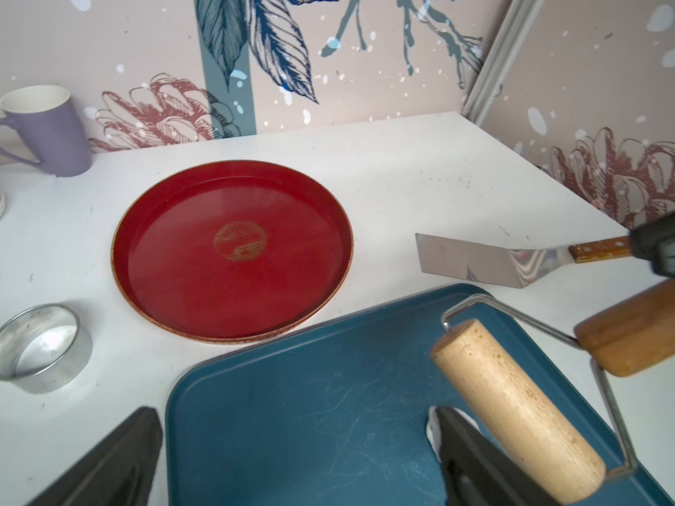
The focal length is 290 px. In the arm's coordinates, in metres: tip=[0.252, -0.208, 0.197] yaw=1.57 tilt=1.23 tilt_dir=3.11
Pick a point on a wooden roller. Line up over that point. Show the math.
Wooden roller: at (513, 407)
Spot straight below the gripper: (278, 491)
Offset right in the image ≈ 0.129 m
Offset up in the image ≈ 0.025 m
Image right, in the arm's axes = (cos(yaw), sin(yaw)) = (cos(1.57), sin(1.57)) = (0.001, 1.000)
Image up, in the arm's axes = (-sin(yaw), cos(yaw)) = (-1.000, 0.001)
Move = offset right × image right + offset up × image up = 0.129 × (0.001, 1.000) + 0.025 × (-1.000, 0.001) = (-0.025, 0.129) m
New position = tip + move = (0.252, -0.208) + (-0.025, 0.129) = (0.227, -0.079) m
Length of the move = √((-0.025)² + 0.129²) = 0.131 m
Lined up before moving (within 0.02 m)? 0.131 ≥ 0.02, so no
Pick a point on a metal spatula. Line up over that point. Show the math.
Metal spatula: at (472, 260)
Spot straight below the gripper: (278, 491)
Offset right in the image ≈ 0.265 m
Offset up in the image ≈ 0.247 m
Image right, in the arm's axes = (cos(yaw), sin(yaw)) = (cos(1.57), sin(1.57)) = (0.001, 1.000)
Image up, in the arm's axes = (-sin(yaw), cos(yaw)) = (-1.000, 0.001)
Move = offset right × image right + offset up × image up = 0.265 × (0.001, 1.000) + 0.247 × (-1.000, 0.001) = (-0.247, 0.265) m
New position = tip + move = (0.252, -0.208) + (-0.247, 0.265) = (0.005, 0.057) m
Length of the move = √((-0.247)² + 0.265²) = 0.362 m
Lined up before moving (within 0.02 m)? 0.362 ≥ 0.02, so no
